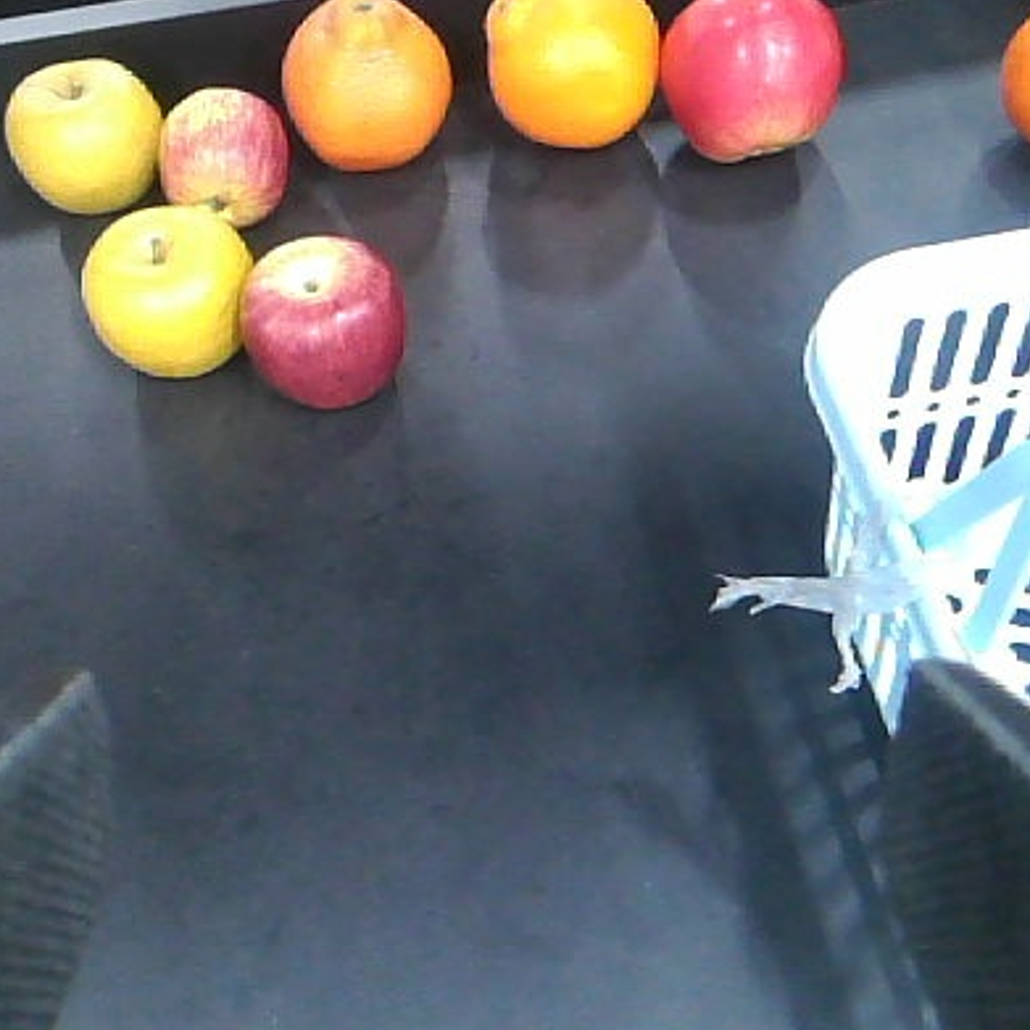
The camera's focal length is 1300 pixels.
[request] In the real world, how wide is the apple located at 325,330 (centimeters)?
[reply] 7.4
